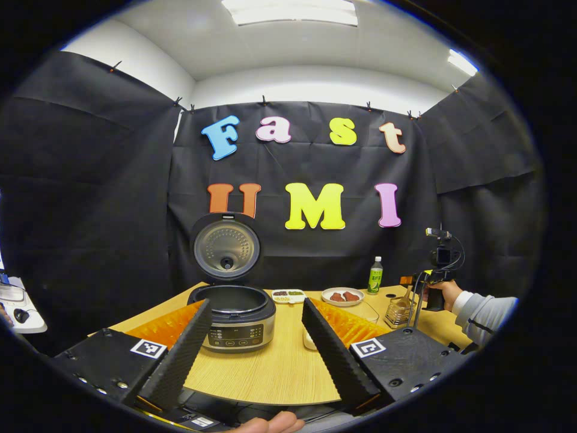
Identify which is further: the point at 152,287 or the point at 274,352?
the point at 152,287

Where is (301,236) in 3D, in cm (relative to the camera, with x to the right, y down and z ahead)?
(7.3, 12.6, 105.4)

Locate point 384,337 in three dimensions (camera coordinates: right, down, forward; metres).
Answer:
(0.052, 0.069, 0.070)

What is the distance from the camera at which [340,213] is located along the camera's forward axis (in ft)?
3.496

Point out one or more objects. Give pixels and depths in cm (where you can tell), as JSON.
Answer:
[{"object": "holder", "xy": [398, 310], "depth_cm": 45.4}, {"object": "wooden table", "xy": [276, 373]}, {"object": "rice cooker", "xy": [234, 319], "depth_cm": 34.0}]

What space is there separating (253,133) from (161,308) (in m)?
1.166

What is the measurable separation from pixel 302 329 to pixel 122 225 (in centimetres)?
94.8

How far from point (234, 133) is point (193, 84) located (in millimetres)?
1574

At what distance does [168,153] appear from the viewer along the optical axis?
966 millimetres

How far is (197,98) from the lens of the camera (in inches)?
63.27

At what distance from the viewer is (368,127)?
1106 mm

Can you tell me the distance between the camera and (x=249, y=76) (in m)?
1.593

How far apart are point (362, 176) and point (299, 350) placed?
1.046 metres

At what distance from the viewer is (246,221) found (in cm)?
52.1

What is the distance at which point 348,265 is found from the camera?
1027mm

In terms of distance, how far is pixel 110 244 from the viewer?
60.1 cm

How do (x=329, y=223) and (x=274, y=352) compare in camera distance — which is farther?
(x=329, y=223)

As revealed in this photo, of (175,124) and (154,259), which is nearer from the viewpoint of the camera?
(154,259)
